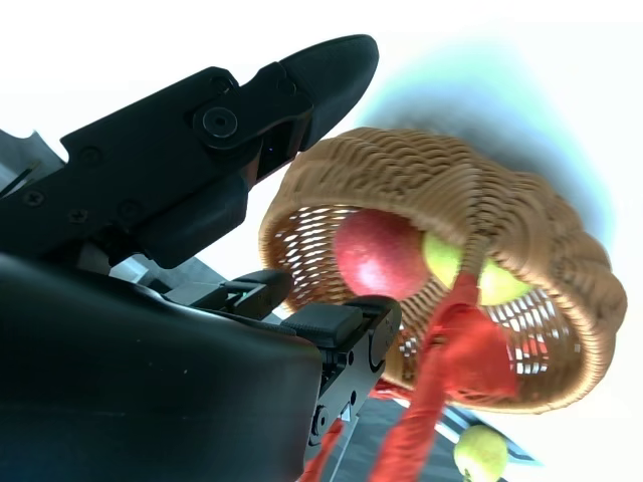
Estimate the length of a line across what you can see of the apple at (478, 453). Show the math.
Actual size ~ 6.4 cm
Endpoints: (454, 453), (507, 453)
Apparent size = 507 - 454 = 53 px
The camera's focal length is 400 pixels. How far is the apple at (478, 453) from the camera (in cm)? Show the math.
Depth = focal length * actual size / apparent size = 400 * 6.4 / 53 = 48.3 cm
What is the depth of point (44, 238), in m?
0.07
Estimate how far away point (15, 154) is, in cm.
249.7
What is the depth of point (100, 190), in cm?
7.2
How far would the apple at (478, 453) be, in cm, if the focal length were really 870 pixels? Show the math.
Depth = focal length * actual size / apparent size = 870 * 6.4 / 53 = 105.1 cm
